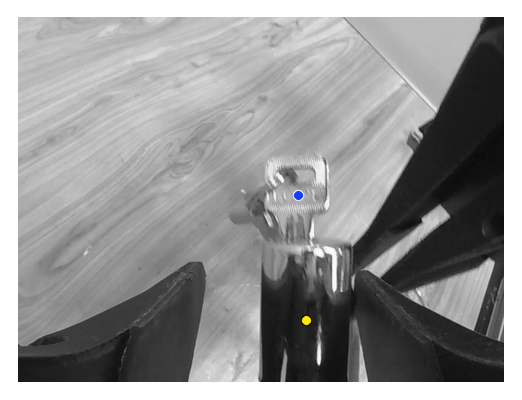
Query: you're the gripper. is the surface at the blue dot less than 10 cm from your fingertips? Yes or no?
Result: Yes.
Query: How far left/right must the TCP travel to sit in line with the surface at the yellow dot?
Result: 0.9 cm right.
